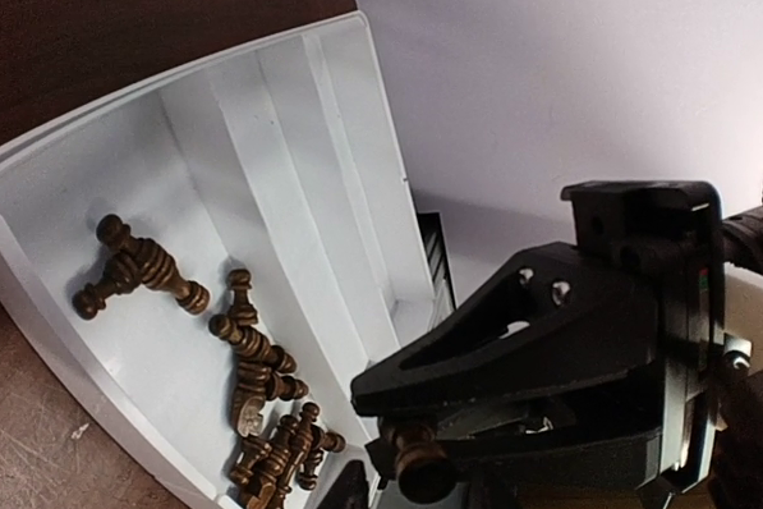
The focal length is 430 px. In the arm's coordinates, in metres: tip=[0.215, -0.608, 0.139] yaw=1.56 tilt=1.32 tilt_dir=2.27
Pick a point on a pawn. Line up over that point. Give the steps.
Pawn: pixel (122, 275)
Spot straight below the gripper: (421, 480)
Error right in the image ≈ -0.014 m
Error up in the image ≈ 0.053 m
Image right, in the arm's axes = (cos(yaw), sin(yaw)) = (cos(1.56), sin(1.56)) = (0.011, 1.000)
Image up, in the arm's axes = (-sin(yaw), cos(yaw)) = (-1.000, 0.011)
Move = error right * image right + error up * image up = -0.014 * (0.011, 1.000) + 0.053 * (-1.000, 0.011) = (-0.053, -0.013) m
Target = tip + move = (0.215, -0.608) + (-0.053, -0.013) = (0.162, -0.621) m
Distance to move = sqrt((-0.053)^2 + (-0.013)^2) = 0.055 m
Lined up to begin with (within 0.02 m)? 0.055 >= 0.02, so no
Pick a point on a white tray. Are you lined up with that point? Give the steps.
White tray: pixel (188, 161)
Spot straight below the gripper: (421, 480)
Error right in the image ≈ 0.016 m, ignoring height (the point only appears left of the landing spot because of the viewpoint)
Error up in the image ≈ 0.112 m
Image right, in the arm's axes = (cos(yaw), sin(yaw)) = (cos(1.56), sin(1.56)) = (0.011, 1.000)
Image up, in the arm's axes = (-sin(yaw), cos(yaw)) = (-1.000, 0.011)
Move = error right * image right + error up * image up = 0.016 * (0.011, 1.000) + 0.112 * (-1.000, 0.011) = (-0.112, 0.017) m
Target = tip + move = (0.215, -0.608) + (-0.112, 0.017) = (0.103, -0.591) m
Distance to move = sqrt((-0.112)^2 + 0.017^2) = 0.113 m
Lined up (within 0.02 m)? 0.113 >= 0.02, so no
